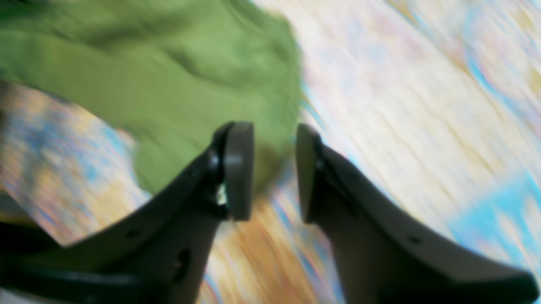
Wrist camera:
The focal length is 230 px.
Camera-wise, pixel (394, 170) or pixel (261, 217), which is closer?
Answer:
pixel (394, 170)
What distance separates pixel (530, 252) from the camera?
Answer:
13.3 centimetres
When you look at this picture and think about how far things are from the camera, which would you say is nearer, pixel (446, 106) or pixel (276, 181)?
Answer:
pixel (446, 106)
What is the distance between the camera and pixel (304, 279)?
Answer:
19.1 centimetres
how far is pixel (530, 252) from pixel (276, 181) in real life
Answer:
17.3 centimetres
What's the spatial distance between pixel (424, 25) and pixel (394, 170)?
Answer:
12.3 centimetres
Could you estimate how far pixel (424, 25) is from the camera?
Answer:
18.9 centimetres
